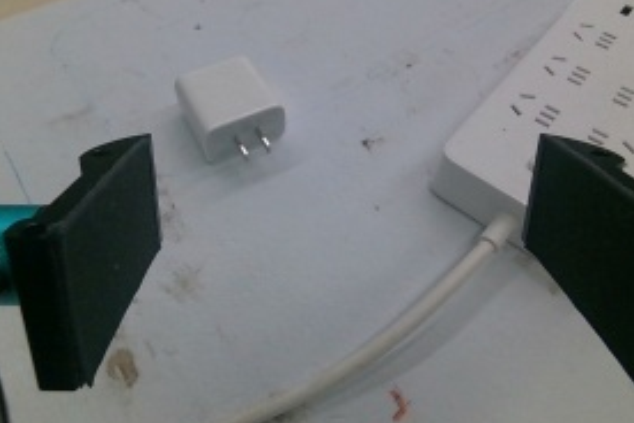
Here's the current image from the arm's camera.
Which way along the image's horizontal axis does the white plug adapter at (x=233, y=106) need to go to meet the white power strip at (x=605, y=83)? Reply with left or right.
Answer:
right
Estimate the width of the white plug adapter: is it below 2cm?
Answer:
no
